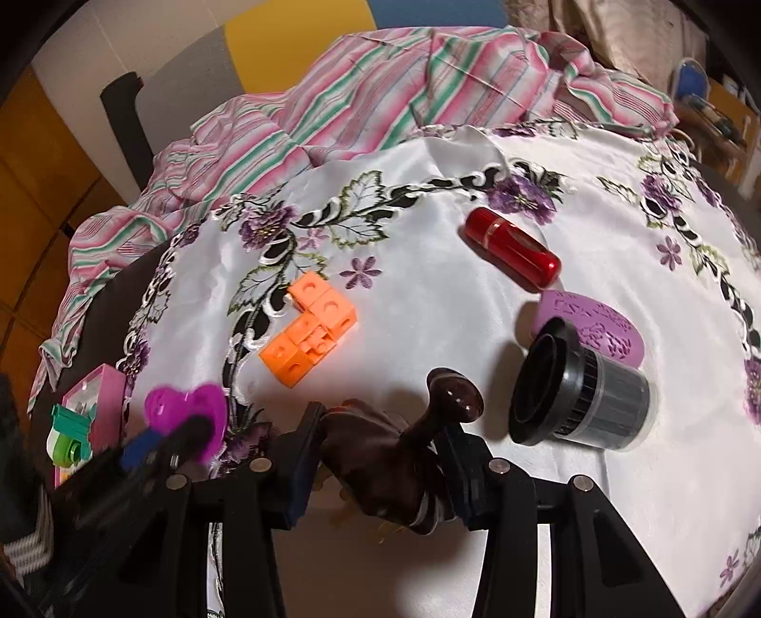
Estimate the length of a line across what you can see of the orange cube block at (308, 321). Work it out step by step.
True span ≈ 6.0 cm
Edges: (269, 369), (335, 289)
Span in pixels = √((335 - 269)² + (369 - 289)²) = 104 px
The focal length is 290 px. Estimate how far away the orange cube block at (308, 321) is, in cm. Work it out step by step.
Distance = focal length · true span / span in pixels = 290 · 6.0 / 104 = 16.7 cm
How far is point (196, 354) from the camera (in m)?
0.201
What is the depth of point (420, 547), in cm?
11.0
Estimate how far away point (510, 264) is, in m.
0.170
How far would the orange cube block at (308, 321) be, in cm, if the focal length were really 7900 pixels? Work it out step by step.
Distance = focal length · true span / span in pixels = 7900 · 6.0 / 104 = 455.8 cm
